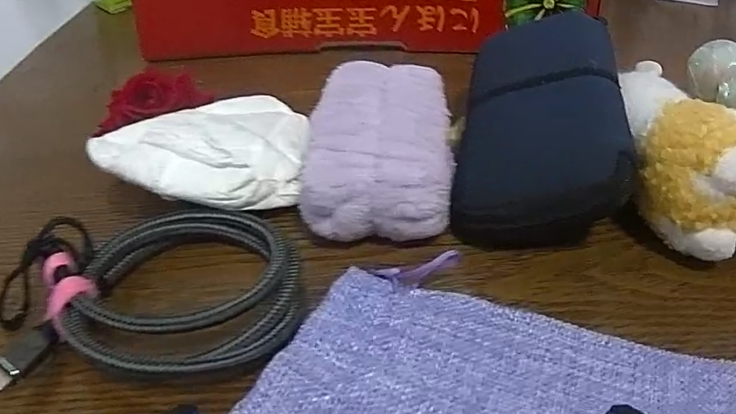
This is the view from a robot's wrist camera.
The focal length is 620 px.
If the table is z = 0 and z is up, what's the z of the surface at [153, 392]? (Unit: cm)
0.0

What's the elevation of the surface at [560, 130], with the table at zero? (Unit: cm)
4.3

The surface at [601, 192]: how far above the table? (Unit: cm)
3.5

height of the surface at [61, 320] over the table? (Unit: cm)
1.7

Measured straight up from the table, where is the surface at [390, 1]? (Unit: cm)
3.9

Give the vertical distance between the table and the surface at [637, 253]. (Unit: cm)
0.0

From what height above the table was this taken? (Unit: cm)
14.8

